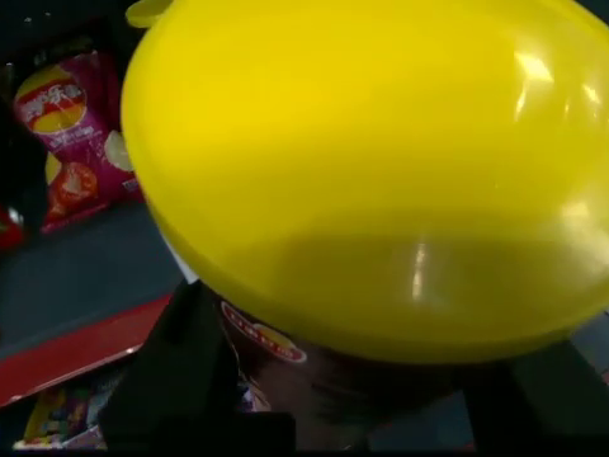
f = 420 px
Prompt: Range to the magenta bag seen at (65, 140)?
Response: The camera is 45.4 cm from the magenta bag seen at (65, 140).

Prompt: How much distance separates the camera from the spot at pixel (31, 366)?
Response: Approximately 37.6 cm.

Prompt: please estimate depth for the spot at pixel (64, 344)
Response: 37.5 cm from the camera.

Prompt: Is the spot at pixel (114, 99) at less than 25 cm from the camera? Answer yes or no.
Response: no

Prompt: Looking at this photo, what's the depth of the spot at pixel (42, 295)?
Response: The depth is 42.0 cm.

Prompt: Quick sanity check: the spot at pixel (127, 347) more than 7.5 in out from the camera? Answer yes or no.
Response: yes

